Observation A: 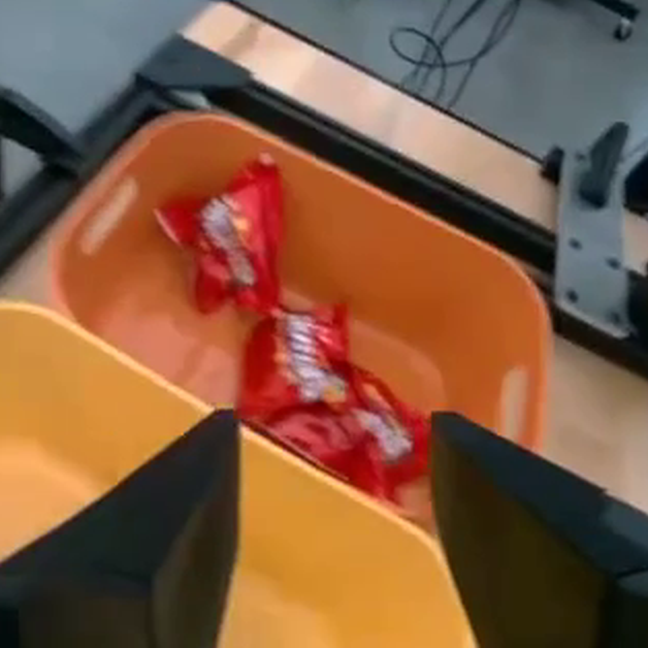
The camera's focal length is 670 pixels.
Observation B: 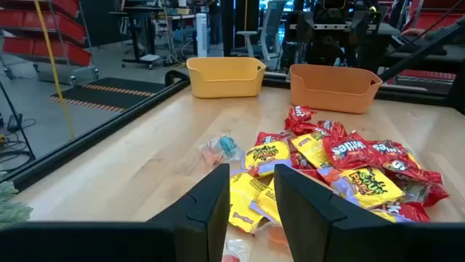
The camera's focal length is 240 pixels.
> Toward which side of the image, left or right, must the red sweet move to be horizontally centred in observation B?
Left
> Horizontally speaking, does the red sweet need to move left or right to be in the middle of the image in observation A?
Right
